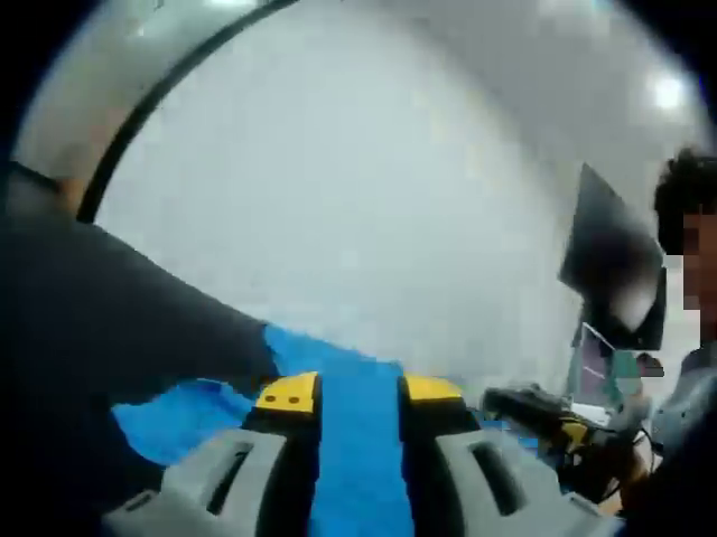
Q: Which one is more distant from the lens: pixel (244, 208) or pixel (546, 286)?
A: pixel (546, 286)
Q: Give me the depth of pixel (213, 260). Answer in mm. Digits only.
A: 404
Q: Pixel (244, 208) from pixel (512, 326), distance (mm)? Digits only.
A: 923
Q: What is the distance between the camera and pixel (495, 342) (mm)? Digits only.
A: 715
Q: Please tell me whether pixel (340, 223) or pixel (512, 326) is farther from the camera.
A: pixel (512, 326)
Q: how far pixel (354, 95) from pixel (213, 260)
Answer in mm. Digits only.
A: 526
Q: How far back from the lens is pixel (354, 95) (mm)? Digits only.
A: 500
